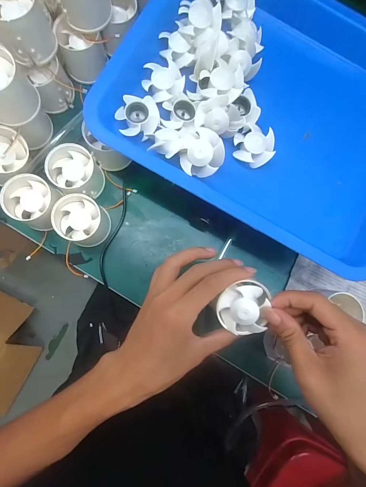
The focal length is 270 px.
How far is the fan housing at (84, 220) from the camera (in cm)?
31.1
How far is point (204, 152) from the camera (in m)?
0.249
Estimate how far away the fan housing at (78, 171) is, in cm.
31.6
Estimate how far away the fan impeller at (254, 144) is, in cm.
28.4
